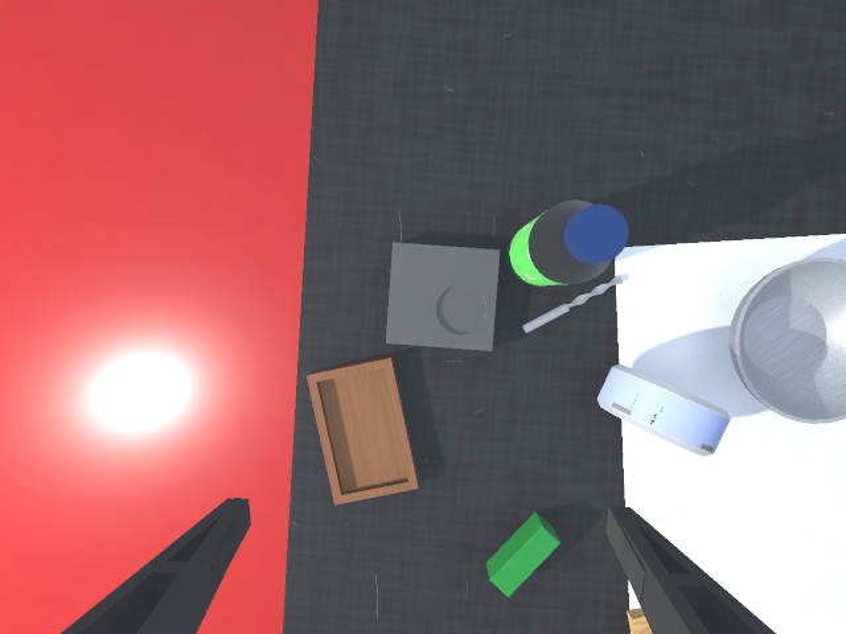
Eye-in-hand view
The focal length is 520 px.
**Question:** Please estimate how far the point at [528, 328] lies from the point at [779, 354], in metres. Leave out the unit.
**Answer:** 0.203

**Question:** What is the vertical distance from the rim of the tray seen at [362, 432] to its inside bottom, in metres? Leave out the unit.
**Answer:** 0.009

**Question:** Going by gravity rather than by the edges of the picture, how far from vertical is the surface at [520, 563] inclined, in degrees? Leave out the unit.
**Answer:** 89

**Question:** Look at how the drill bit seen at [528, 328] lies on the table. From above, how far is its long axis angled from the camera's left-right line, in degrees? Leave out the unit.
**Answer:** 28

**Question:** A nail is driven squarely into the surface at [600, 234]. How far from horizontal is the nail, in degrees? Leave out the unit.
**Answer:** 90

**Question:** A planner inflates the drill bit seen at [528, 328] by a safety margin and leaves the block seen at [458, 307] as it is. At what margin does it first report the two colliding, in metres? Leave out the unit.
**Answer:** 0.025

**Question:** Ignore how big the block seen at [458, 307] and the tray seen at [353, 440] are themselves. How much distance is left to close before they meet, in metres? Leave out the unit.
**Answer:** 0.012

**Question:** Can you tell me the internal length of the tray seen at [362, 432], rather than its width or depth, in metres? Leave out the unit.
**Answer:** 0.094

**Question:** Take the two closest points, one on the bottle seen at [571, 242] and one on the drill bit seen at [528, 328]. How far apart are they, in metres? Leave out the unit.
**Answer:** 0.019

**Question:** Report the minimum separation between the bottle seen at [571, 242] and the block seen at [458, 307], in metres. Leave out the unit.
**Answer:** 0.008

